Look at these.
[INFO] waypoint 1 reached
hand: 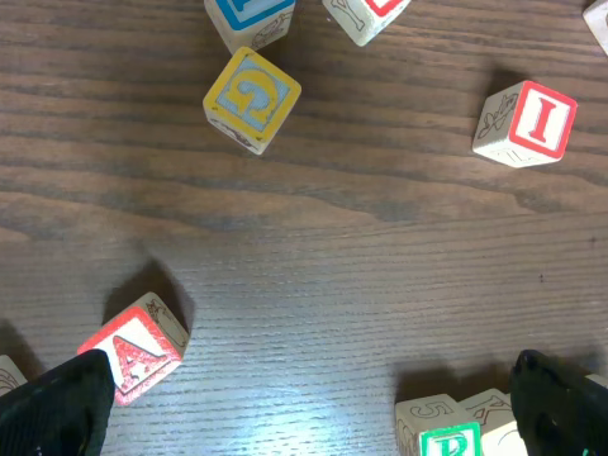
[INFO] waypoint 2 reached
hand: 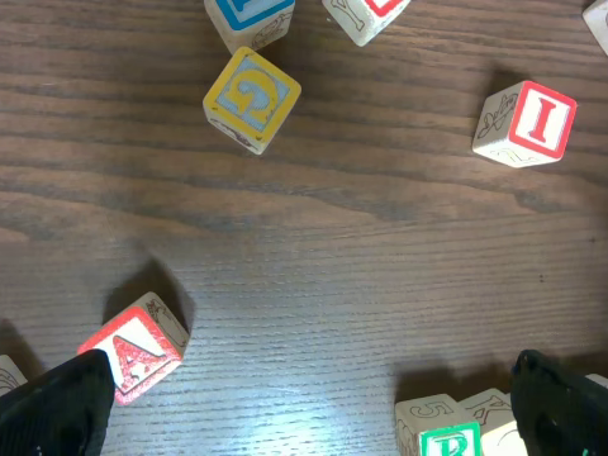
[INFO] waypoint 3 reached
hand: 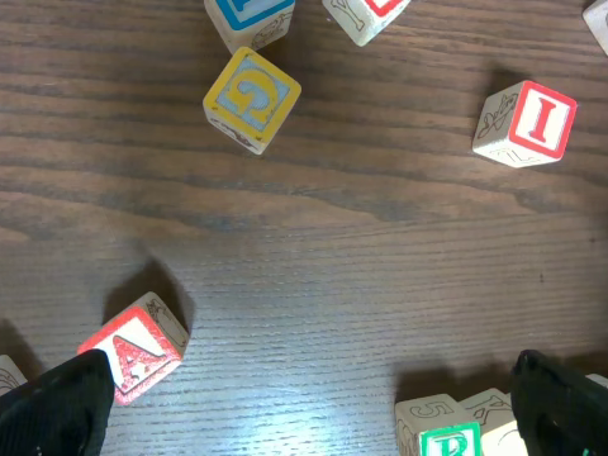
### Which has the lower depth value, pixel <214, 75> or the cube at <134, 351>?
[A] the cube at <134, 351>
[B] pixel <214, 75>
[A]

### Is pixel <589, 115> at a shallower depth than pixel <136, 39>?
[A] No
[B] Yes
[A]

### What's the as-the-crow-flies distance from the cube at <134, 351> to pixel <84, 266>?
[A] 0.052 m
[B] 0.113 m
[A]

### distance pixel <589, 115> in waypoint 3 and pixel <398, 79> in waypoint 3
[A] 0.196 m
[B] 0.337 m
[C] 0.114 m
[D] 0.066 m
[C]

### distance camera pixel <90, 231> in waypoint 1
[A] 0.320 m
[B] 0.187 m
[B]

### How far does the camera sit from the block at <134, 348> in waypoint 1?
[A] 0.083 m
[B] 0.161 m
[B]

